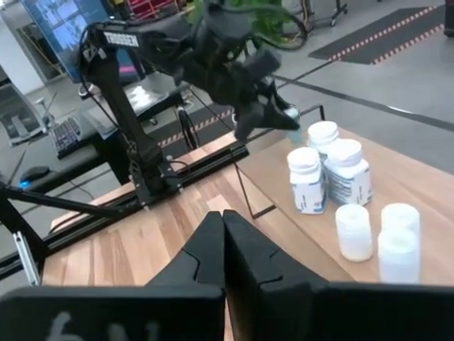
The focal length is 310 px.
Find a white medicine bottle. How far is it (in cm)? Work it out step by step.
Pixel: (323, 134)
Opposite edges: (323, 121), (323, 161)
Span in pixels = 161 - 121 = 40 px
True span: about 5.9 cm
Distance from the camera = focal length * true span / span in pixels = 310 * 5.9 / 40 = 45.7 cm
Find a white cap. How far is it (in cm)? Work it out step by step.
Pixel: (303, 157)
Opposite edges: (287, 160), (319, 160)
Span in pixels = 319 - 287 = 32 px
True span: about 3.9 cm
Distance from the camera = focal length * true span / span in pixels = 310 * 3.9 / 32 = 37.8 cm
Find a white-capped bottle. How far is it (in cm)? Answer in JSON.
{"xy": [353, 225], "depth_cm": 31.4}
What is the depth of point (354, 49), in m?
3.728
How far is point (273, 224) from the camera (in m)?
0.640
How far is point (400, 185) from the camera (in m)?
0.406
